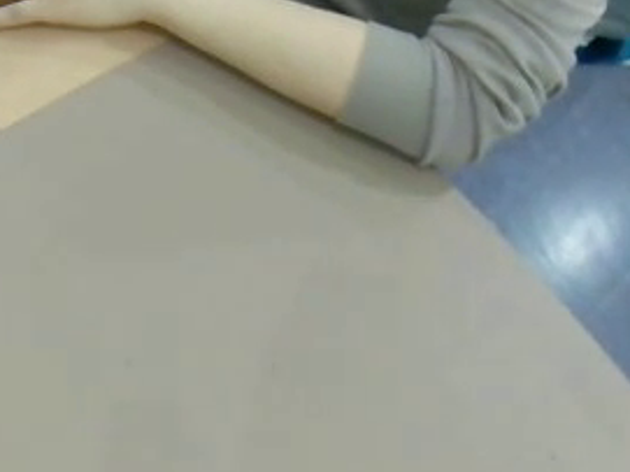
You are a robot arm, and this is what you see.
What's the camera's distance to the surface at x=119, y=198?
Around 54.0 cm.
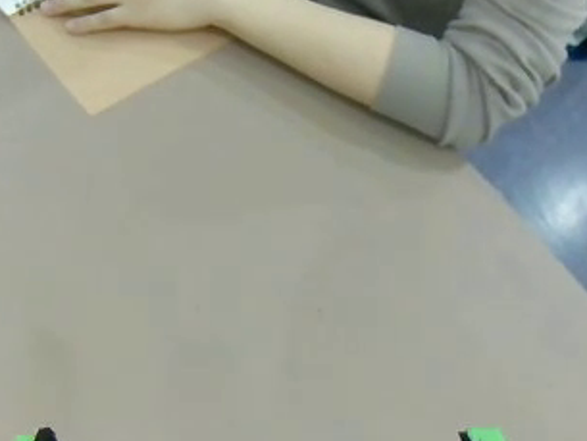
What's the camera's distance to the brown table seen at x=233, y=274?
Around 51.7 cm.
